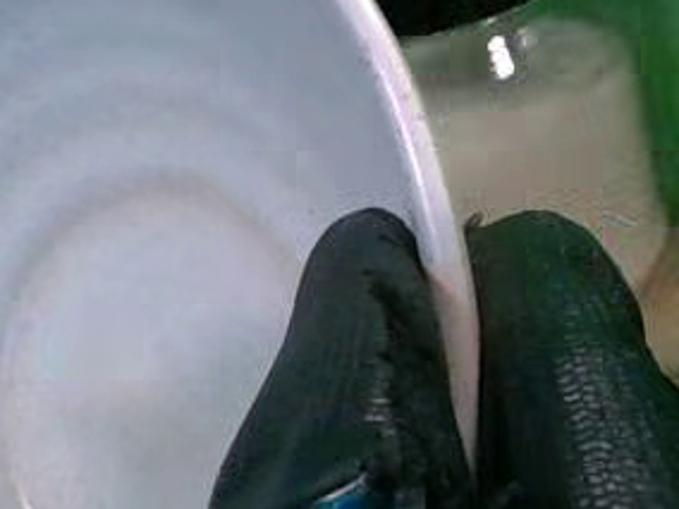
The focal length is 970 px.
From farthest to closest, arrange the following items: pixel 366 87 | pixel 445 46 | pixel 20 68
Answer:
pixel 445 46
pixel 20 68
pixel 366 87

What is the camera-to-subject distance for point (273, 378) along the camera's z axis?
2.74 inches

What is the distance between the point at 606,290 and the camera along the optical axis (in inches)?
3.01

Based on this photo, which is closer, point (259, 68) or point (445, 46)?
point (259, 68)

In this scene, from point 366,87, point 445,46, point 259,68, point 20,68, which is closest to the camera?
point 366,87

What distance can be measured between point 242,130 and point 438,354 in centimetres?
7.0

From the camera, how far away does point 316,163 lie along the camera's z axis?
12.2cm

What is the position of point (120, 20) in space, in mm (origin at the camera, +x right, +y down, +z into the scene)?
(-31, -33, 137)

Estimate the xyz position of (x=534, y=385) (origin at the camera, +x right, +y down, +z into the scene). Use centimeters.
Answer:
(1.4, 0.9, 6.8)

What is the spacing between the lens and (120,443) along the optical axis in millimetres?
150

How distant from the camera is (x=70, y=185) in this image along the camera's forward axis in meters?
0.15

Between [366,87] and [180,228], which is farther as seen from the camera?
[180,228]

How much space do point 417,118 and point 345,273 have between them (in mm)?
14

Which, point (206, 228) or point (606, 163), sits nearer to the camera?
point (206, 228)

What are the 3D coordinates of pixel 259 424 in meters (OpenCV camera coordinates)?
(-0.005, 0.011, 0.067)

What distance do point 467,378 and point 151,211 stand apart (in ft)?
0.28

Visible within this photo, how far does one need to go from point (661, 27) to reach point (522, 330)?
0.957ft

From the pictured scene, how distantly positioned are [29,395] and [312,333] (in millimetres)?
101

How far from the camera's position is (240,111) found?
5.18 inches

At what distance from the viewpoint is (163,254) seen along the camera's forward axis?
147 millimetres

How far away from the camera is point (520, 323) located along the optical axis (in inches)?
2.86

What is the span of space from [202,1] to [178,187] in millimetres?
30

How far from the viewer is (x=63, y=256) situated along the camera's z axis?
0.16 metres
